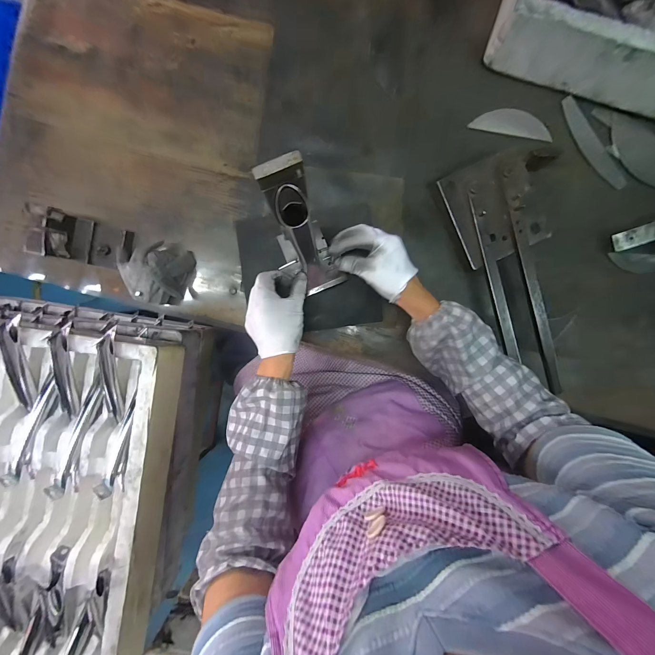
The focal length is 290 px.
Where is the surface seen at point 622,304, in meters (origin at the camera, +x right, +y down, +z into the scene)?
(0.485, -0.037, 0.469)

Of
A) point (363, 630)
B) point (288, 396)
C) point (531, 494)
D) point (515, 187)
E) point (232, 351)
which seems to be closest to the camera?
point (363, 630)

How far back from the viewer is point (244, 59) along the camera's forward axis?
42.1 cm

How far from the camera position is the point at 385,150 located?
1.412 ft

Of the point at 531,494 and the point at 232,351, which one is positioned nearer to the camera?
the point at 531,494

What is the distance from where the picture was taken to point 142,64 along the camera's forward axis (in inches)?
16.76

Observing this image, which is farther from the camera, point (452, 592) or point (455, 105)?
point (455, 105)

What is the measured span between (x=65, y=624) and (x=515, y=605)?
2.173 feet

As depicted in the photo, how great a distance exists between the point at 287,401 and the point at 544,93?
0.587 m

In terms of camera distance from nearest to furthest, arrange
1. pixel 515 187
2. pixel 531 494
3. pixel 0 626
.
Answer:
1. pixel 531 494
2. pixel 515 187
3. pixel 0 626

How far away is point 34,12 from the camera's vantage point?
428mm

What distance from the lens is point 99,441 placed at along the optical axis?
1.419ft

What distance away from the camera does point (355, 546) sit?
0.763 feet

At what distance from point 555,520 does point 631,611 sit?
2.24 inches

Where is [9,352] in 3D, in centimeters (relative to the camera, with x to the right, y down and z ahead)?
(-45.0, 3.5, 40.4)

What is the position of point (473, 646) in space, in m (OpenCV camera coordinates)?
(0.084, 0.184, 0.165)

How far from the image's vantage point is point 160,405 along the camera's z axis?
447mm

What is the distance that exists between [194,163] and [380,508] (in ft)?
1.690

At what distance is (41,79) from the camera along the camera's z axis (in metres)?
0.416

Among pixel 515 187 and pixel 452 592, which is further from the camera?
pixel 515 187

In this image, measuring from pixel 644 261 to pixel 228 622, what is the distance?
70.2 cm

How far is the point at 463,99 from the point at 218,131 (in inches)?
14.58

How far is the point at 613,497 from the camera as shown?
8.17 inches
